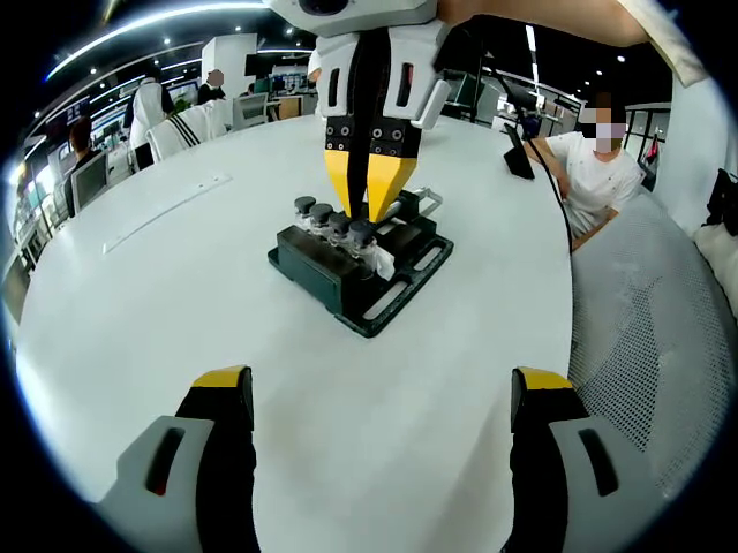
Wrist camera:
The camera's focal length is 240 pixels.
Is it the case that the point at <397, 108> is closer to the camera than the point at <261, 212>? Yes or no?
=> yes
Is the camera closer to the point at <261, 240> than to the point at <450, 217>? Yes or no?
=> yes
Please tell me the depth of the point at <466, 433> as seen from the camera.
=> It's about 12.1 cm away.
